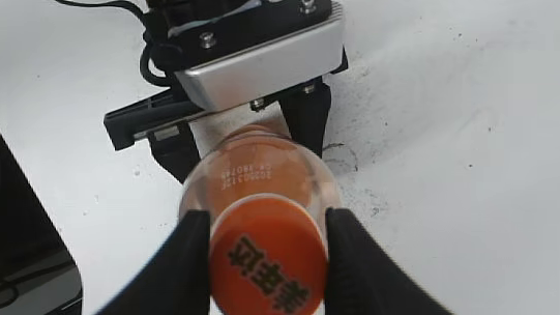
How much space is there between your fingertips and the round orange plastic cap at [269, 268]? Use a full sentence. From the fingertips, the distance to the round orange plastic cap at [269, 268] comes to 0.3 in.
